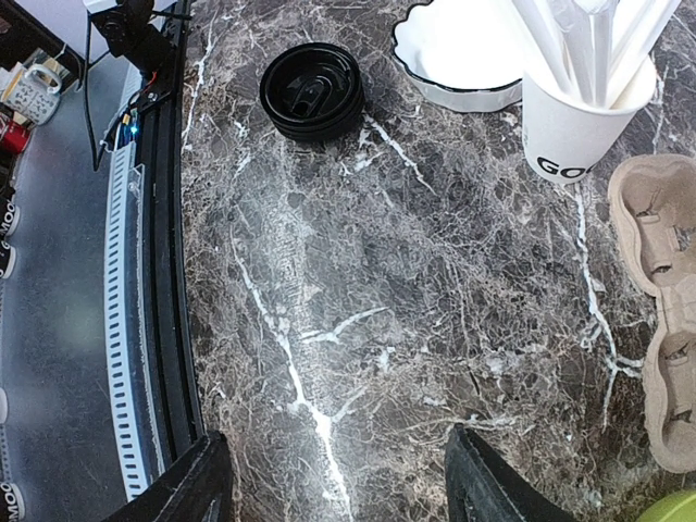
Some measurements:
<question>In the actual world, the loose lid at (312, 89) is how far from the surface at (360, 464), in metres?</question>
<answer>approx 0.312 metres</answer>
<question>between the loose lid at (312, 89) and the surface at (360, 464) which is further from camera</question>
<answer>The loose lid at (312, 89).</answer>
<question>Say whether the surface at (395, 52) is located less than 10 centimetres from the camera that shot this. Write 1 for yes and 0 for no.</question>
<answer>0</answer>
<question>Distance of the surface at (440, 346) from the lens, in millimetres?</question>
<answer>That's 251 millimetres.</answer>
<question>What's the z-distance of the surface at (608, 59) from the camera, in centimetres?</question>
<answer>Estimated at 13.0 centimetres.</answer>
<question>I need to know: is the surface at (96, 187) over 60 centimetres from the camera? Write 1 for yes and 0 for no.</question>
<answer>0</answer>
